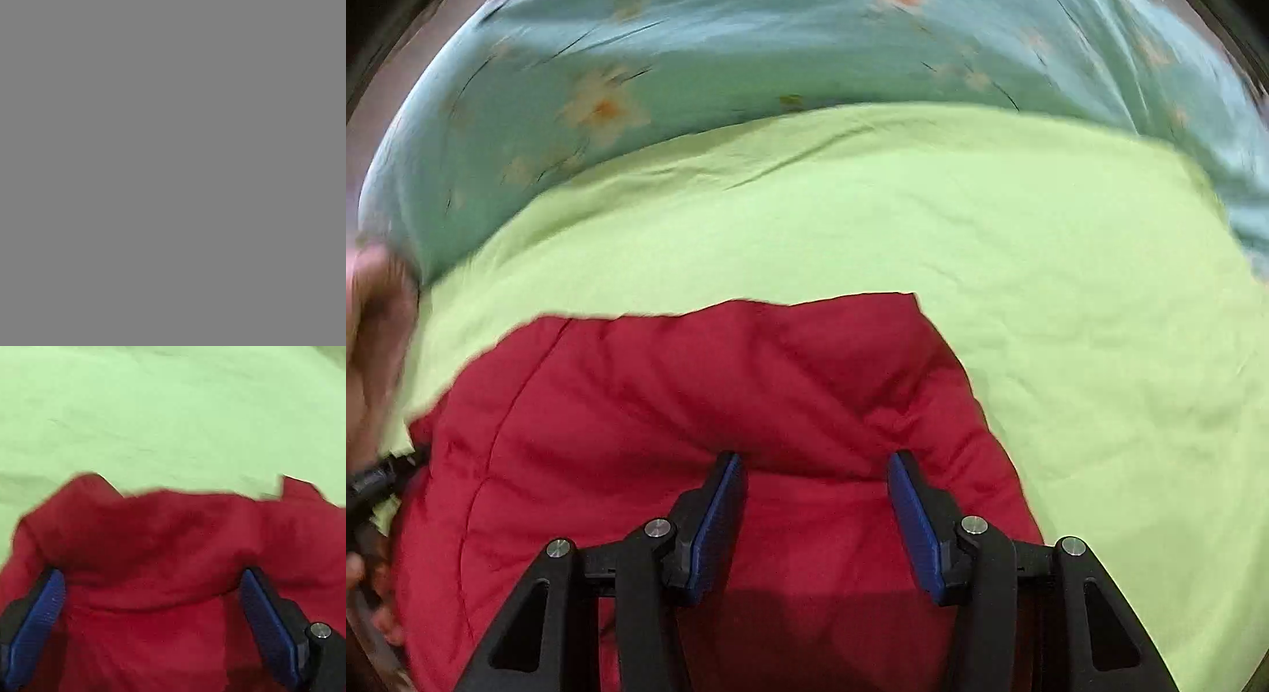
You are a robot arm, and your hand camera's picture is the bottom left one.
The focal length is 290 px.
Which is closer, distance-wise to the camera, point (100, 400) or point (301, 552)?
point (301, 552)

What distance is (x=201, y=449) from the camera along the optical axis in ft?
0.555

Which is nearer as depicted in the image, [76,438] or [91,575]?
[91,575]

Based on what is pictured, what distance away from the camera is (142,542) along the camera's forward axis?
0.116 m

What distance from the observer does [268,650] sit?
0.086 m

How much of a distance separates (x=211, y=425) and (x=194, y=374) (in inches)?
1.70

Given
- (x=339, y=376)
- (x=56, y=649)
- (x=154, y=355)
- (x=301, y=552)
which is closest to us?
(x=56, y=649)

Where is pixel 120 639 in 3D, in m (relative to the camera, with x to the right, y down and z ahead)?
(-0.021, 0.051, 0.115)

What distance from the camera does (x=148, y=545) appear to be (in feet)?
0.382

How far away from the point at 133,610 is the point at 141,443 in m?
0.088

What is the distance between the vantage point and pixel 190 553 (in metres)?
0.120

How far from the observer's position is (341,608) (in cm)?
12.8

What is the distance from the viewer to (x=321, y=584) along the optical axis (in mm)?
133

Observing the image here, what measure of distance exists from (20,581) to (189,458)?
11.0 centimetres

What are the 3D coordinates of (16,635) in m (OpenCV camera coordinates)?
(-0.043, 0.034, 0.070)

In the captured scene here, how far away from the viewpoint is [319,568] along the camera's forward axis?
13.3 cm

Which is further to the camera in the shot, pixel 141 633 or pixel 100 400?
pixel 100 400

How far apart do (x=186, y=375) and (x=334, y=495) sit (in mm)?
140

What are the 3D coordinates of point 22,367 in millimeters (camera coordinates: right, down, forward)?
(-93, -94, 149)

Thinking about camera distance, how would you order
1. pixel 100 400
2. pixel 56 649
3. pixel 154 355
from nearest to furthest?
pixel 56 649
pixel 100 400
pixel 154 355

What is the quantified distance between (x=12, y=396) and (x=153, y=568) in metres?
0.125

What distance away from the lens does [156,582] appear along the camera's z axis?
119 millimetres

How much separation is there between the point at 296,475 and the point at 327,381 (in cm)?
14.0
